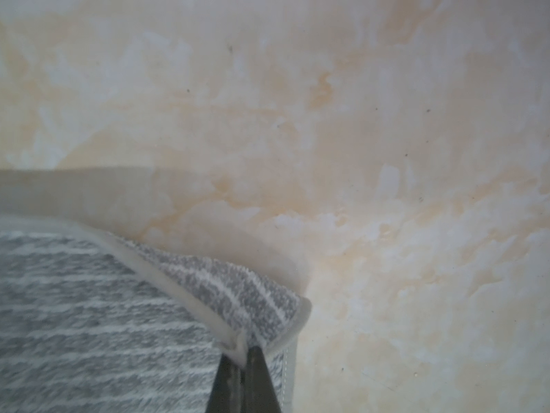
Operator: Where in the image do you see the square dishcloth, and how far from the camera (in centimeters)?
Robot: column 67, row 322, 9.3 centimeters
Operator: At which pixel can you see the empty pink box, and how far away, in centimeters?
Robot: I can't tell, because I don't see any empty pink box.
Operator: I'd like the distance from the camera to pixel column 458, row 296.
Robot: 15.9 centimeters.
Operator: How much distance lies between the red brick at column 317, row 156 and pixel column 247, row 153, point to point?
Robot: This image doesn't seem to have a red brick in it.
